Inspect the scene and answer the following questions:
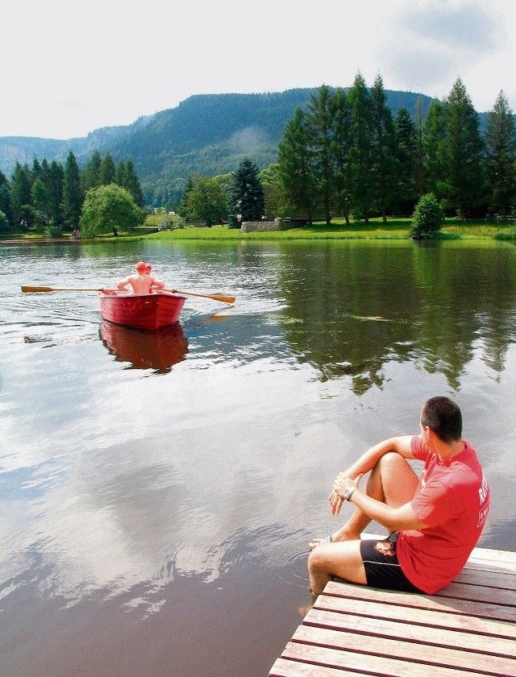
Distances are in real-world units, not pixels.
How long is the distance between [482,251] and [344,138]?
3646cm

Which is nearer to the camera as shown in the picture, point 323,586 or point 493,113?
point 323,586

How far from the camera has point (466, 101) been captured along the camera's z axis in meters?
69.0

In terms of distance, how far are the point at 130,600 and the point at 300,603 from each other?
1.32 meters

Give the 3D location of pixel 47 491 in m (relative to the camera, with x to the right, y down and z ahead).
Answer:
(-2.32, 1.68, 6.93)

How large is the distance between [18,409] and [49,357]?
4.18 m

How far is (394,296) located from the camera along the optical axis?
22484 mm

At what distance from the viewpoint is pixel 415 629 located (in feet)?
11.8

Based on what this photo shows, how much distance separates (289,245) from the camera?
60094 mm

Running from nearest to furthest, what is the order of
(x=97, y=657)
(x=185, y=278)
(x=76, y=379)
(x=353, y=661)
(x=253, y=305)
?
1. (x=353, y=661)
2. (x=97, y=657)
3. (x=76, y=379)
4. (x=253, y=305)
5. (x=185, y=278)

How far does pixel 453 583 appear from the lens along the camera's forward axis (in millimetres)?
4055

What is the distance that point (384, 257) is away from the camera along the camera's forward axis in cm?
3956

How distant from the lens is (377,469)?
4.40 m

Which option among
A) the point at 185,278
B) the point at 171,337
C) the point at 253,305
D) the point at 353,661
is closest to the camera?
the point at 353,661

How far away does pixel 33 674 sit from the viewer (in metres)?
4.13

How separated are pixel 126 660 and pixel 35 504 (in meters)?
2.81

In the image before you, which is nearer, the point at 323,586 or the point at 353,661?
the point at 353,661

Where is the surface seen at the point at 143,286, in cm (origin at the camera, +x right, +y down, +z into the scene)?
(-311, -141, 1708)

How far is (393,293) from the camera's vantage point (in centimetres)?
2331

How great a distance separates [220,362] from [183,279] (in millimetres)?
18003

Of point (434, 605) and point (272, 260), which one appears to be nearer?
point (434, 605)

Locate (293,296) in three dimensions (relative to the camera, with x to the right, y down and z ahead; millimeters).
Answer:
(1332, -1541, 23391)

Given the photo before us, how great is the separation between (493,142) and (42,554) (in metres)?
73.3
